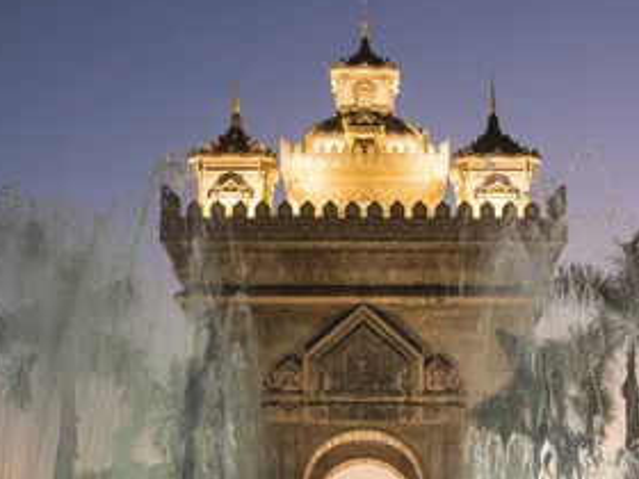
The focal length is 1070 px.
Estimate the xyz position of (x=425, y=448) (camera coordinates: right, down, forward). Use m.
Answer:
(2.98, 5.87, 29.52)

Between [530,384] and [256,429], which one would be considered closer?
[530,384]

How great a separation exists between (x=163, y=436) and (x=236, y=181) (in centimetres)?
1349

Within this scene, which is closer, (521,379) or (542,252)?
(521,379)

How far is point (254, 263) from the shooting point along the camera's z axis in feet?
105

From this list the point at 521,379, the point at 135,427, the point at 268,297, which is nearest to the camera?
the point at 135,427

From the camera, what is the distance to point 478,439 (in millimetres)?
29257

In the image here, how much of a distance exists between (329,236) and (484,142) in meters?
7.59

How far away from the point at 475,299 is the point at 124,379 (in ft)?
45.3

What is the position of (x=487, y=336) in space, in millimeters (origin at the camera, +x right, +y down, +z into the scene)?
(4953, 2862, 31122)

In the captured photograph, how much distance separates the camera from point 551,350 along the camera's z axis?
22.9 metres

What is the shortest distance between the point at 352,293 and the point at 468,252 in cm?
374

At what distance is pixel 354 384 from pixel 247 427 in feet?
10.7

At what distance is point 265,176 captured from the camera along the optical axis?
116 feet

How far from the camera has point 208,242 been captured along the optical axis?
1268 inches

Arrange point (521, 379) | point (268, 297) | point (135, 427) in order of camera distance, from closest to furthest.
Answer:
point (135, 427)
point (521, 379)
point (268, 297)

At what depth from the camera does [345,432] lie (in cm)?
3001

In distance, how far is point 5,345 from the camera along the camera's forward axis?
2513cm

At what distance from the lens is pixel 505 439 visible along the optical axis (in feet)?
90.9

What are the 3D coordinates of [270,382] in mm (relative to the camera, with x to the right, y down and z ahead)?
(-1390, 4057, 30168)

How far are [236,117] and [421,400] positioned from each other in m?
13.1

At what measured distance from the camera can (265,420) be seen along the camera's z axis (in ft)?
97.9

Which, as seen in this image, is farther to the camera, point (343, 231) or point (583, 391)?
point (343, 231)
